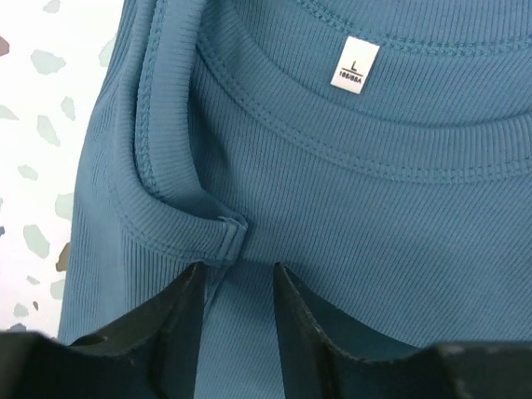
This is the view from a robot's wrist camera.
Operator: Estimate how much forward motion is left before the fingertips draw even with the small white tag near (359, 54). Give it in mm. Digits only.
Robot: 46
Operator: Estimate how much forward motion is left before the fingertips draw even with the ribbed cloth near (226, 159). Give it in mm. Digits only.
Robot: 34
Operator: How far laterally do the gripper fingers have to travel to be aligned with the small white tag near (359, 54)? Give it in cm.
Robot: right by 4.2
